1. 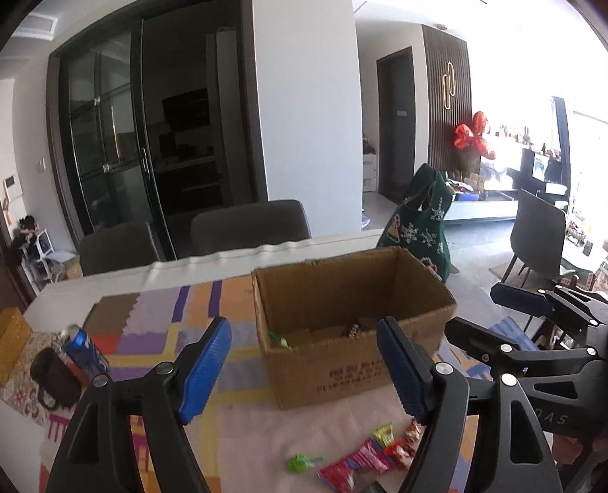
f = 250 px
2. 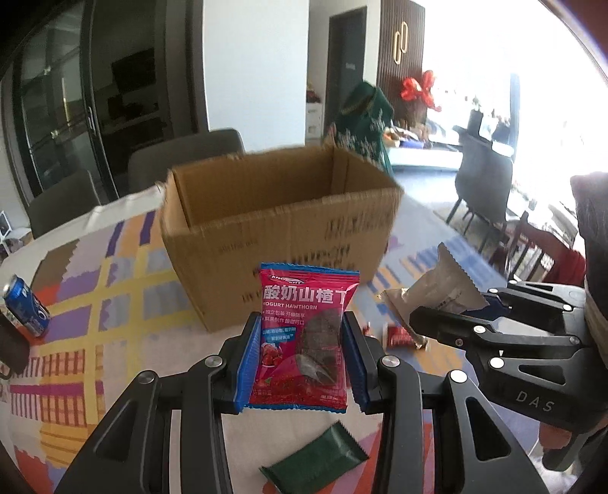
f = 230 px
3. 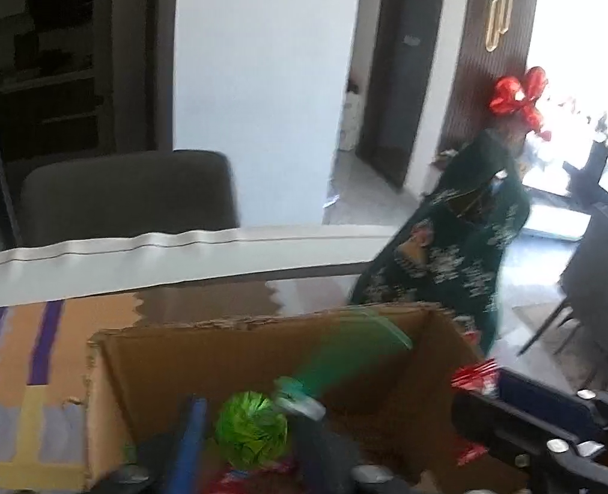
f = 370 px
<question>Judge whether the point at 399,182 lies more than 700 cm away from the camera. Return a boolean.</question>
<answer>False</answer>
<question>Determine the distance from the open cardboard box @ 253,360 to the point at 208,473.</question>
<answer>11.0 cm</answer>
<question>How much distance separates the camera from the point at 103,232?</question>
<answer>51.6 cm</answer>
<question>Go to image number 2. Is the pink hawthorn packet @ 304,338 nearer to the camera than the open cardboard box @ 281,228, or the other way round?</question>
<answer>The pink hawthorn packet</answer>
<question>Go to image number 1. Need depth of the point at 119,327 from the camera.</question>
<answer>40.7 cm</answer>
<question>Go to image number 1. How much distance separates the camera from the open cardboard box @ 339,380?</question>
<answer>25.0 cm</answer>
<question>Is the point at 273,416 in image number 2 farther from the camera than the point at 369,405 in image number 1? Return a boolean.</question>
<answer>False</answer>
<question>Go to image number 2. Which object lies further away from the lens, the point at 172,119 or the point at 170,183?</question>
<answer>The point at 172,119</answer>
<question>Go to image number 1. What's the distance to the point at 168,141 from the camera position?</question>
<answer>225.0 cm</answer>
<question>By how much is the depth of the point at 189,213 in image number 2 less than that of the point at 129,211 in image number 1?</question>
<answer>105.4 cm</answer>
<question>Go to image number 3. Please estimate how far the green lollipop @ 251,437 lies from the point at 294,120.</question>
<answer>126.7 cm</answer>
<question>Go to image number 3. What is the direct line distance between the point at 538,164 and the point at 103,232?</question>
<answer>311.9 cm</answer>
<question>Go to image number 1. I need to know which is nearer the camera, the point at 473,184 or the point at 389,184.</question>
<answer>The point at 473,184</answer>
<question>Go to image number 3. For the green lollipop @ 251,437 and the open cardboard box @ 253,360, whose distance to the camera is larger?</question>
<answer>The open cardboard box</answer>
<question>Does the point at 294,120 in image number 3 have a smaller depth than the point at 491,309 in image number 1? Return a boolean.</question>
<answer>False</answer>
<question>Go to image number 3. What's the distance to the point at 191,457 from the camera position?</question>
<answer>7.6 cm</answer>
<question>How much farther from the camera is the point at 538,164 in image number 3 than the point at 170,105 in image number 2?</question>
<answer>152.3 cm</answer>
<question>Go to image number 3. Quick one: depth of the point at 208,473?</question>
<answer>23.3 cm</answer>
